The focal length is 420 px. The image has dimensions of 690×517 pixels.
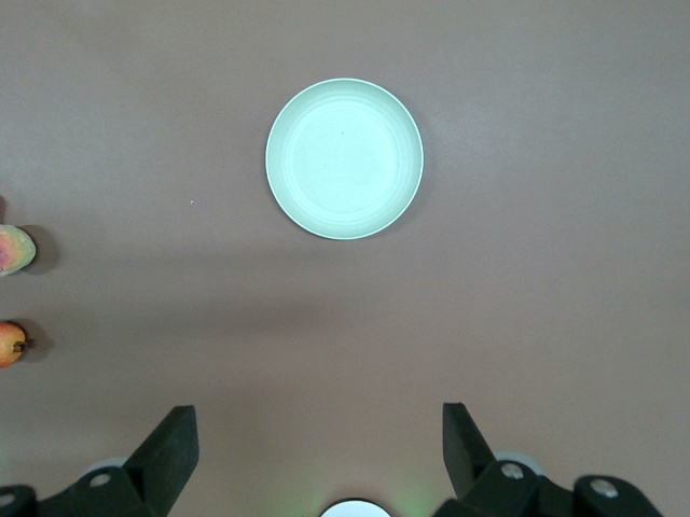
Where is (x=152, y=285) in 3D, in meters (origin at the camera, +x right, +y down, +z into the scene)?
(-0.310, 0.041, 0.661)

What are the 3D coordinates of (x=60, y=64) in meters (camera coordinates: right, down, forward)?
(-0.422, -0.289, 0.608)

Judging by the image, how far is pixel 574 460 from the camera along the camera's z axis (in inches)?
26.94

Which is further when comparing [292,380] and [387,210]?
[292,380]

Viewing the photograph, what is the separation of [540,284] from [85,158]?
721 mm

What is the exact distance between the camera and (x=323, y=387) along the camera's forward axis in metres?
0.679

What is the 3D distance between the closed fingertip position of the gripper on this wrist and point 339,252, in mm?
481

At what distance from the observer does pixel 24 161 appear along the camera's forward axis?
2.081 feet

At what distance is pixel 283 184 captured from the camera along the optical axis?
2.012 ft

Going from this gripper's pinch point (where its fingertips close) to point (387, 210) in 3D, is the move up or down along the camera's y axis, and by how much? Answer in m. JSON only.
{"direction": "up", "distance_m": 0.133}

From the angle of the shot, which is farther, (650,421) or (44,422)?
(44,422)

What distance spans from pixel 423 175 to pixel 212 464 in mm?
596

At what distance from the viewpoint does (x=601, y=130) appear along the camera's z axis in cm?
59.4

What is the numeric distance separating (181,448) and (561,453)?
2.395ft

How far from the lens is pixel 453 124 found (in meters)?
0.601

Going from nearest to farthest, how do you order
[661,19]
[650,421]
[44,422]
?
[661,19] < [650,421] < [44,422]

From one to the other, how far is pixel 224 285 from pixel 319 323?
0.161 m

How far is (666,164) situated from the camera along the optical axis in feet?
1.965

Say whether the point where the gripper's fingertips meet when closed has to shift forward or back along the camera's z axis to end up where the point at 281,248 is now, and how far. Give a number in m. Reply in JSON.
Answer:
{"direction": "forward", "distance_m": 0.478}

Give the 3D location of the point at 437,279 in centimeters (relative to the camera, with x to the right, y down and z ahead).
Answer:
(13.7, 3.0, 64.1)

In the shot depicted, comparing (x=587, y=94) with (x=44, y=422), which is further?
(x=44, y=422)

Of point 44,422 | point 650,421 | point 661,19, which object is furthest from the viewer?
point 44,422

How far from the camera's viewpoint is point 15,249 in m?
0.602

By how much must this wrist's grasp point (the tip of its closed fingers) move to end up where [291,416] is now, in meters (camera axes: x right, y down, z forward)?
(-0.082, 0.199, 0.526)

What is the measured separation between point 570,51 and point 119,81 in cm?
65.0

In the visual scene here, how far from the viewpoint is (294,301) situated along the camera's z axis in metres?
0.656

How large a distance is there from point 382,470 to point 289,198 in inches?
18.74
